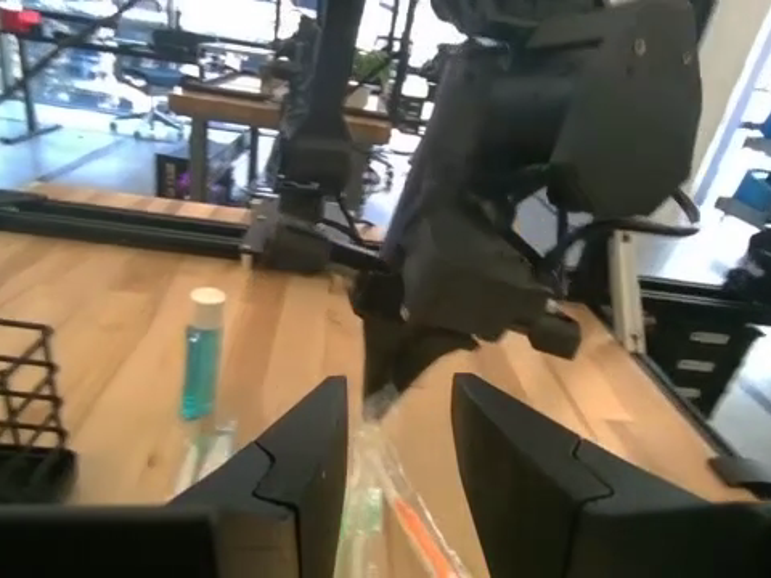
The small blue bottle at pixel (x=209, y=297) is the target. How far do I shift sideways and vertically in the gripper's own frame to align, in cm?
10.6 centimetres left, then 6.2 centimetres down
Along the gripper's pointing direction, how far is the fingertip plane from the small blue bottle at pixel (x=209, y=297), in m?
0.220 metres
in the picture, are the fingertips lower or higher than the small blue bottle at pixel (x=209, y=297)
lower
